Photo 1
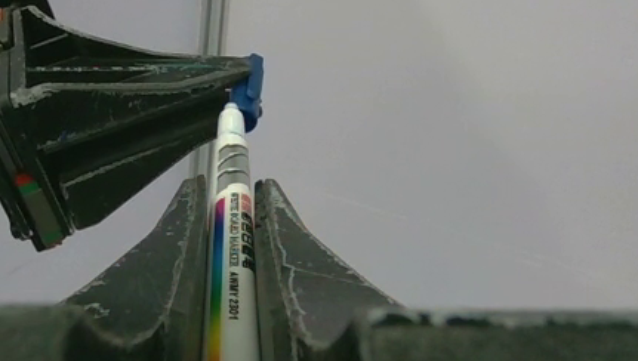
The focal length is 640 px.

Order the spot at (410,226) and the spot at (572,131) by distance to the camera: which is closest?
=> The spot at (572,131) is nearer the lens.
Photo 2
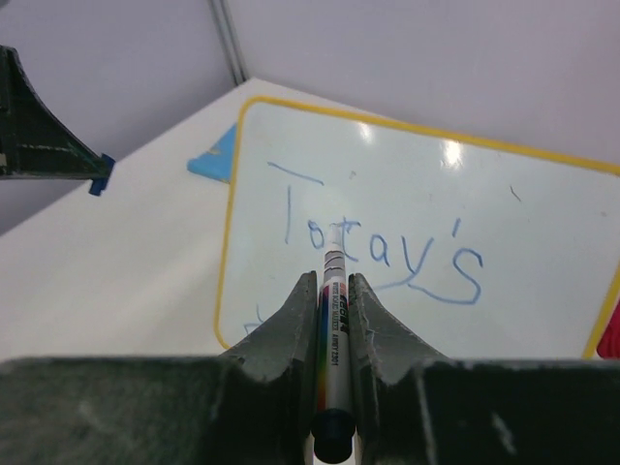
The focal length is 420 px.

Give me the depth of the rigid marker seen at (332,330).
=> 10.9 cm or so.
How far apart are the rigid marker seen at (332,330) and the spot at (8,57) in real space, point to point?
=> 36.3 cm
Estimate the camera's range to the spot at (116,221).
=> Approximately 69.6 cm.
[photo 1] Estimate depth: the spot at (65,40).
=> Close to 24.8 cm.
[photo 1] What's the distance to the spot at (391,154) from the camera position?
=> The spot at (391,154) sits about 82.9 cm away.
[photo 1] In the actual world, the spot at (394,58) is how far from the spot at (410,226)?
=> It comes to 21.3 cm.
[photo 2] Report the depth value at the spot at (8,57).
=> 33.5 cm.
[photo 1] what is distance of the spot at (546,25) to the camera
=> Its depth is about 70.8 cm.
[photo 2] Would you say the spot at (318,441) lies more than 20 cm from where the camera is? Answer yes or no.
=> No
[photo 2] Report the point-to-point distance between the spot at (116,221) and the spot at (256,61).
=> Estimated: 48.3 cm.
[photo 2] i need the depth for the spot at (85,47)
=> Roughly 75.2 cm.
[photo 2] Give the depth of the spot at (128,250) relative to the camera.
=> The depth is 64.4 cm.
